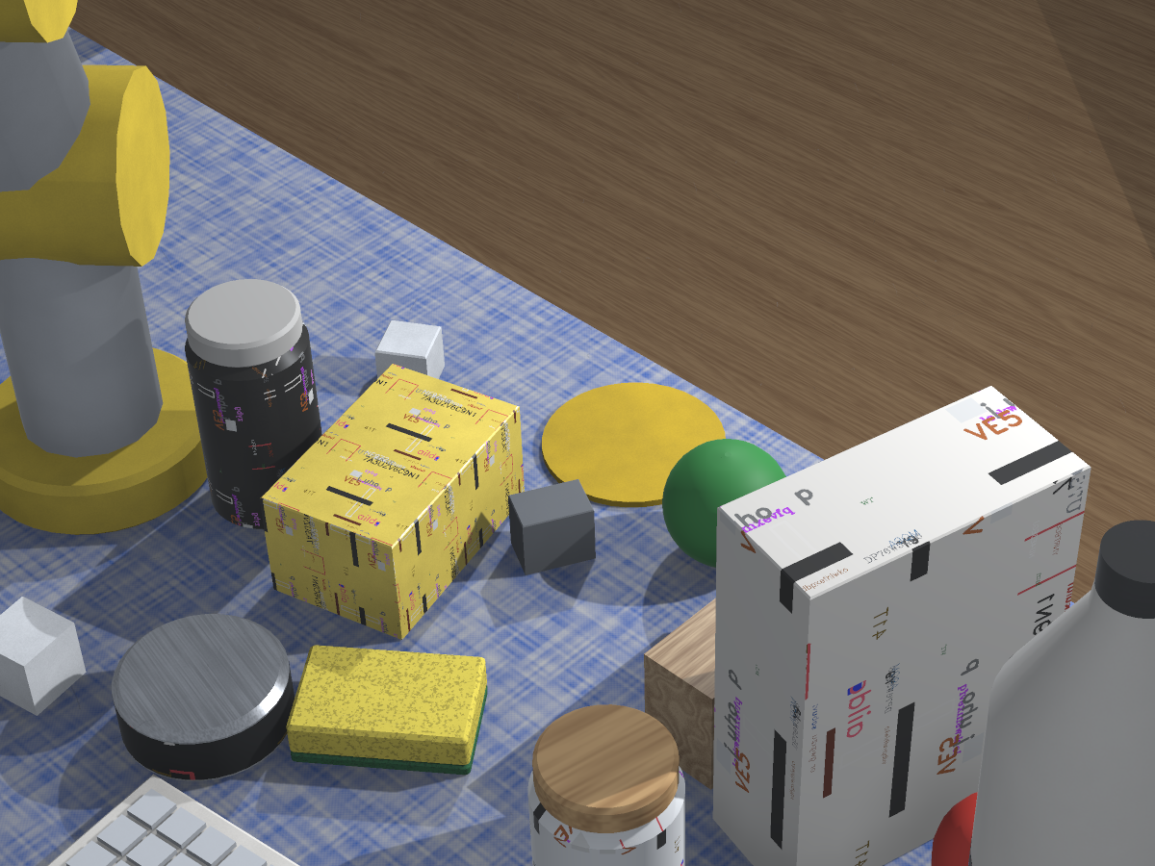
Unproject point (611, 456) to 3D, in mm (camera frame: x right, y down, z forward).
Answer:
(19, 13, 1253)

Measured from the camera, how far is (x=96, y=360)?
118.2cm

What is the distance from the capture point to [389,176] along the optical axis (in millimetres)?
2609

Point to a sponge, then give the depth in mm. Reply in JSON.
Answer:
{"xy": [388, 709], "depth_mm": 1086}

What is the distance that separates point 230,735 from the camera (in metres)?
1.068

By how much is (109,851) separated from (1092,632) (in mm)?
493

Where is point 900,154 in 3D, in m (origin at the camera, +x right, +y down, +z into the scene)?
(0.369, -0.318, 2.613)

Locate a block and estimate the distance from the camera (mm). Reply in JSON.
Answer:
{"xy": [551, 526], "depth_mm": 1173}

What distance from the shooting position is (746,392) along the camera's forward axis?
229.4cm

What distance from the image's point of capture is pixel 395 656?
43.79 inches

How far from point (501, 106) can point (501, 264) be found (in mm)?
318

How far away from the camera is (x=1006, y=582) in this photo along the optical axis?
37.83 inches

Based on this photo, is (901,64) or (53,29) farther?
(901,64)

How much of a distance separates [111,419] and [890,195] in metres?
1.491

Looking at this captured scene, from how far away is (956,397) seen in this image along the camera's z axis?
2.278 meters

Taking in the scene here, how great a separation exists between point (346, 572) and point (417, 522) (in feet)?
0.153

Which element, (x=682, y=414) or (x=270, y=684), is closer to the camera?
(x=270, y=684)

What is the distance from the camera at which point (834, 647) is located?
0.919 metres

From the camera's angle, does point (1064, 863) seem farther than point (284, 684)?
No
